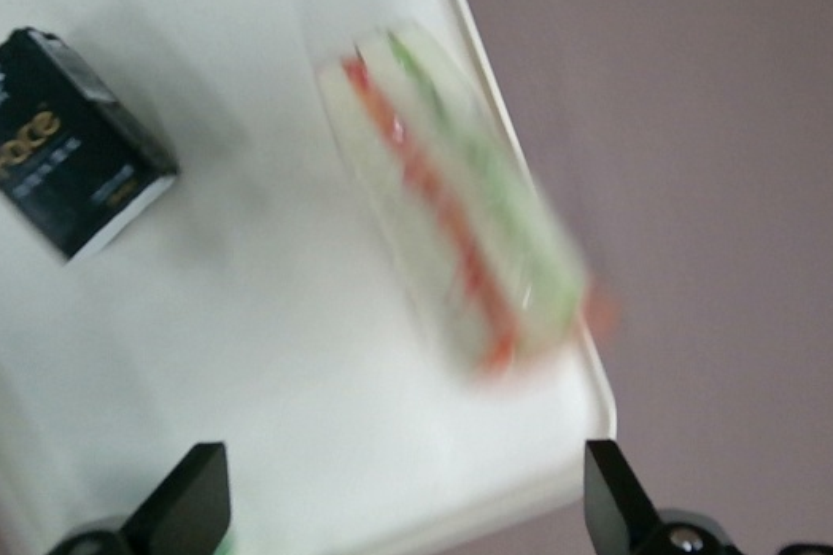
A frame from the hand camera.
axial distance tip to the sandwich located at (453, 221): 11 cm
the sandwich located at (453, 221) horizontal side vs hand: right
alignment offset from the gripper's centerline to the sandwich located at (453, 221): right by 1 cm, then up by 5 cm
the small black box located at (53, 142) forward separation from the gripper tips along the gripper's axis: 8 cm
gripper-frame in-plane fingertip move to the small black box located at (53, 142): left by 14 cm, then up by 8 cm
